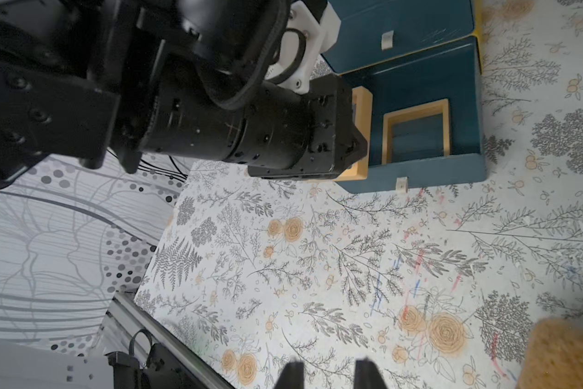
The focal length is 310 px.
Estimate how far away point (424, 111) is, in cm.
43.3
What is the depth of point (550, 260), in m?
0.313
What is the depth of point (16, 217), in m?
0.554
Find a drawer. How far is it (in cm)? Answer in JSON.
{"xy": [429, 16], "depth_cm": 34.0}
